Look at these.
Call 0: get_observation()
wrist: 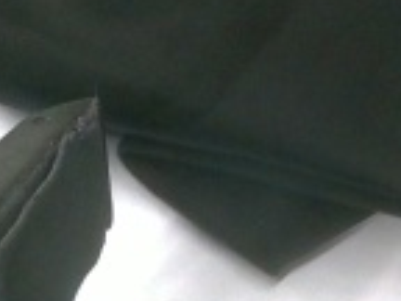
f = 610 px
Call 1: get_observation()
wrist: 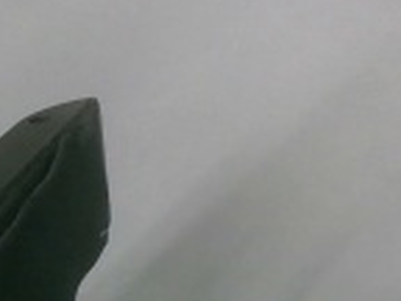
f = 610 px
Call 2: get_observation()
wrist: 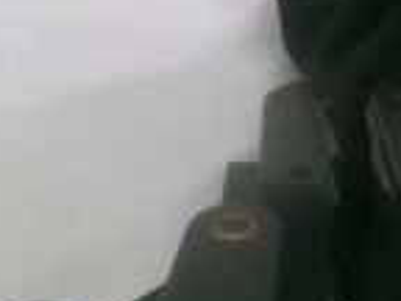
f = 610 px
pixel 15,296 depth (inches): 4.4
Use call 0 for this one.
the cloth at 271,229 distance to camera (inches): 4.6
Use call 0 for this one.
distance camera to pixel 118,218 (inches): 5.2
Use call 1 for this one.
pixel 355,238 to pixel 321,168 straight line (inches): 0.7
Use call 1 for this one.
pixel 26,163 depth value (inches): 3.1
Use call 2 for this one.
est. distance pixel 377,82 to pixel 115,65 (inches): 2.0
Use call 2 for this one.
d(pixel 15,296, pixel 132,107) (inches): 1.5
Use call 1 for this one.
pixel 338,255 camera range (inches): 5.6
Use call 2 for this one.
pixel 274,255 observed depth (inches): 2.7
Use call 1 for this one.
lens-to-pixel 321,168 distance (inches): 5.9
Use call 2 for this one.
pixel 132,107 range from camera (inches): 4.8
